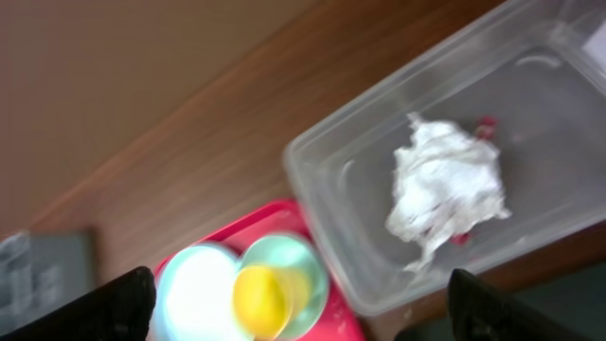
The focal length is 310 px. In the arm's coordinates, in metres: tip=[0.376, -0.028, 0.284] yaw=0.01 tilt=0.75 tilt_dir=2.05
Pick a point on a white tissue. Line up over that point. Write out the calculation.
White tissue: at (449, 195)
Spot straight below the gripper: (399, 253)
Error right in the image ≈ 0.057 m
Error up in the image ≈ 0.058 m
Image right, in the arm's axes = (cos(yaw), sin(yaw)) = (cos(0.01), sin(0.01)) = (1.000, 0.010)
Image up, in the arm's axes = (-sin(yaw), cos(yaw)) = (-0.010, 1.000)
Move = error right * image right + error up * image up = 0.057 * (1.000, 0.010) + 0.058 * (-0.010, 1.000) = (0.056, 0.059) m
New position = tip + move = (0.376, -0.028) + (0.056, 0.059) = (0.432, 0.031) m
Distance to move = sqrt(0.056^2 + 0.059^2) = 0.081 m
Already lined up (within 0.02 m)? 0.081 >= 0.02, so no
